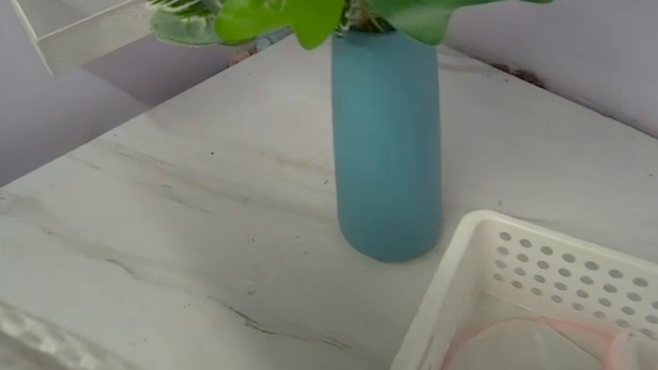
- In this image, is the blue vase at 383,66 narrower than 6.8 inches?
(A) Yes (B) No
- (A)
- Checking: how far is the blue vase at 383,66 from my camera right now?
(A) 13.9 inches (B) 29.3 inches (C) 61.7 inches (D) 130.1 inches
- (A)
